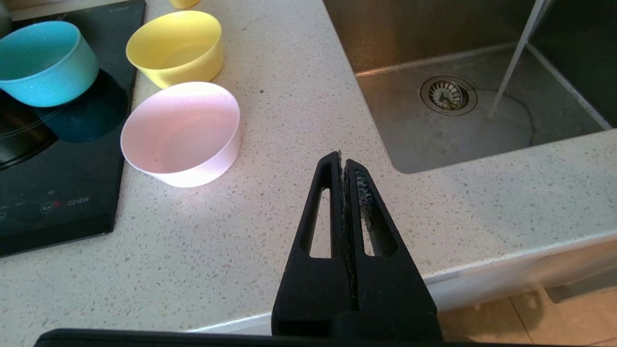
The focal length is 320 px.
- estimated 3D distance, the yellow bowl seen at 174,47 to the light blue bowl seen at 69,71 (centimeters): 14
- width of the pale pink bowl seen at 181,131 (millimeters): 132
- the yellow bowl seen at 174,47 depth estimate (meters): 0.45
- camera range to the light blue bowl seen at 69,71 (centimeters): 38
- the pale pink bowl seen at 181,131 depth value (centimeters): 38
